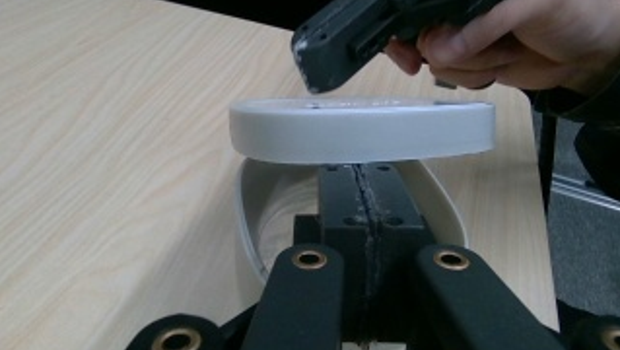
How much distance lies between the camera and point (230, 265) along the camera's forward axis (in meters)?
0.244

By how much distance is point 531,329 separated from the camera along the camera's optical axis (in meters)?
0.056

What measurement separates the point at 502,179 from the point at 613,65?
113 millimetres

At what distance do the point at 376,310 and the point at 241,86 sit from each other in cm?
32.6

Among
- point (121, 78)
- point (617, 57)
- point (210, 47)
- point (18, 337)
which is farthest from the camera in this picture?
point (210, 47)

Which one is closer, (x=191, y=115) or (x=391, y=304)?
(x=391, y=304)

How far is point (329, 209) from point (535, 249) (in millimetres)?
242

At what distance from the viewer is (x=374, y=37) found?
0.162 meters

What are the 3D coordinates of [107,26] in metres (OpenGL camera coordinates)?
(-0.210, 0.155, -0.436)

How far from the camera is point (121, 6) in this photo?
47.4cm

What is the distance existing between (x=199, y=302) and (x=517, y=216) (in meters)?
0.220

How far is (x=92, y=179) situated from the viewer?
0.923 ft

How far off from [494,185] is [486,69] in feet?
0.372

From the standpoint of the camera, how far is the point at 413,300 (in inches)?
3.09

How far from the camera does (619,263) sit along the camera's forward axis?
1123mm

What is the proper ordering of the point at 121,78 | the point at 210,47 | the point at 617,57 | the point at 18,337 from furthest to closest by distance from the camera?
the point at 210,47
the point at 121,78
the point at 617,57
the point at 18,337

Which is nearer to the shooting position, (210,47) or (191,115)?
(191,115)

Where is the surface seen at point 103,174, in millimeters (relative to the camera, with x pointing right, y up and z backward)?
(-139, 1, -286)

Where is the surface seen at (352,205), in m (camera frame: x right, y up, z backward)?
(0.009, -0.006, -0.087)

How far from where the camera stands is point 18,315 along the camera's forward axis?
211 mm

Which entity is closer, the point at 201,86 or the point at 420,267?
the point at 420,267

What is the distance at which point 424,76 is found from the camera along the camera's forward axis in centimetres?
42.3
